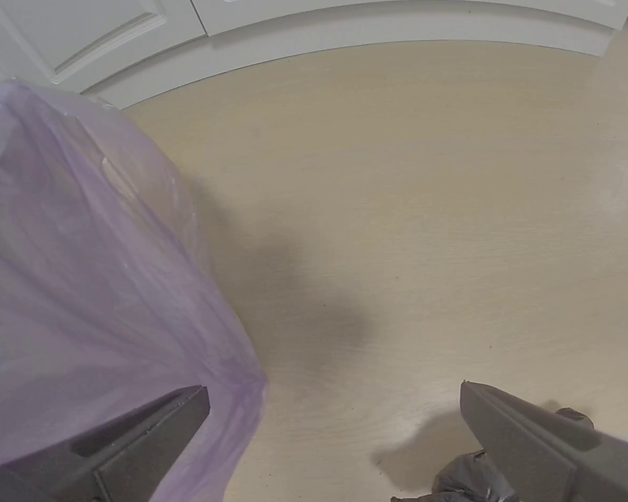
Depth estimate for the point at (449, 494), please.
It's 12.1cm away.
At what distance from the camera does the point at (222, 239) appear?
The point at (222, 239) sits about 30.7cm away.
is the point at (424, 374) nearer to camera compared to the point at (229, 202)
yes
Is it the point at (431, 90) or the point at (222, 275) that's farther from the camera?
The more distant is the point at (431, 90).
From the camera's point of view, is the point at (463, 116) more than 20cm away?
yes
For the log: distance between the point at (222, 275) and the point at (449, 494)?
Estimated: 27.4cm.
